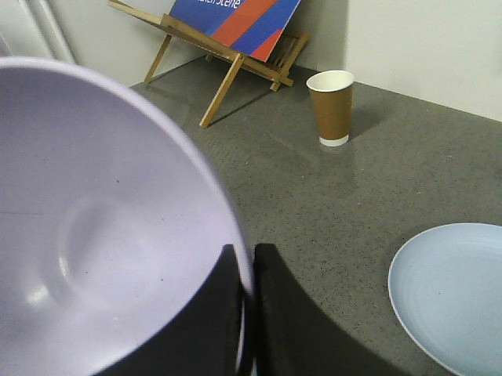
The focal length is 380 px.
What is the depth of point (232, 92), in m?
1.082
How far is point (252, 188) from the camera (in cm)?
71.9
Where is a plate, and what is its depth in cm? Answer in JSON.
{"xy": [445, 274], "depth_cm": 49.5}
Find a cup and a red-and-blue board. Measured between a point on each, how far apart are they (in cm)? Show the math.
Cup: at (330, 86), depth ≈ 77.0 cm
Red-and-blue board: at (249, 27), depth ≈ 89.4 cm
Difference across the image ≈ 23.5 cm
Depth difference = 89.4 − 77.0 = 12.4 cm
Total distance = √(difference across the image² + depth difference²) = √(23.5² + 12.4²) = 26.6 cm
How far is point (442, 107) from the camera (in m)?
0.827
